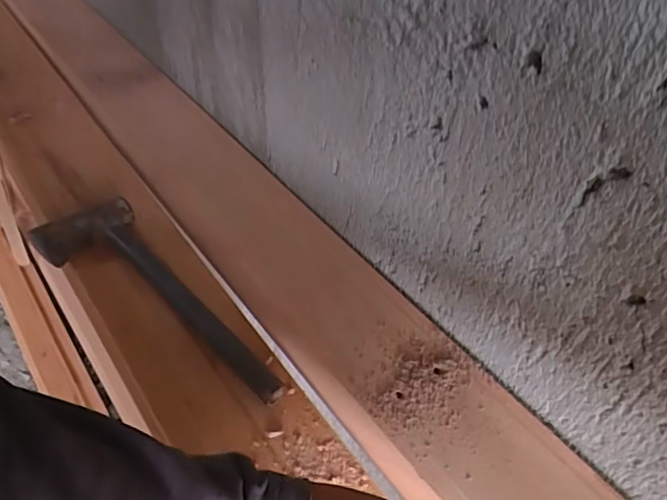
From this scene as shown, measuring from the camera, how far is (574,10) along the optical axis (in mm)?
266

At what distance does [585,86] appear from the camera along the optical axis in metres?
0.278

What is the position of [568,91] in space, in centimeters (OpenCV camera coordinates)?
(12.6, -8.5, 28.8)

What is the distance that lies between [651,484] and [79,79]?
2.573ft

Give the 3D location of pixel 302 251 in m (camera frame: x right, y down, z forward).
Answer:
(-0.030, 0.002, 0.517)

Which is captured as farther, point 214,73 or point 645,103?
point 214,73

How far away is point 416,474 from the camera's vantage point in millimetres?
372

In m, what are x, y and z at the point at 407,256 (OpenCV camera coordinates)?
(0.066, 0.005, 0.481)

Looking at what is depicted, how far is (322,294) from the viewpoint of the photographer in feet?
1.606

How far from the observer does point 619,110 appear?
0.268m

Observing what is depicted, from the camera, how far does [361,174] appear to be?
1.573 ft

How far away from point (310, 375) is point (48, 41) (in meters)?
0.698

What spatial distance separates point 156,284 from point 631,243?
1.242 feet

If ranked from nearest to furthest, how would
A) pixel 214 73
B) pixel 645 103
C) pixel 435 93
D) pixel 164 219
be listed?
1. pixel 645 103
2. pixel 435 93
3. pixel 164 219
4. pixel 214 73

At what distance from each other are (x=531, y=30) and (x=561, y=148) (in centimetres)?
6.7

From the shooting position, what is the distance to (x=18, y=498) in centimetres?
19.2

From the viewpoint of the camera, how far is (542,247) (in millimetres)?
348

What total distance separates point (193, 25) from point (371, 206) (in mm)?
330

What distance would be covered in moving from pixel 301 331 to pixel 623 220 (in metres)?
0.263

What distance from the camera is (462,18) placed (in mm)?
323

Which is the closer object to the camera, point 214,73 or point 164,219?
point 164,219

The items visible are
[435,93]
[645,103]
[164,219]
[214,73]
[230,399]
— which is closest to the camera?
[645,103]

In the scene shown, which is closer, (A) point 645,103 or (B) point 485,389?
(A) point 645,103
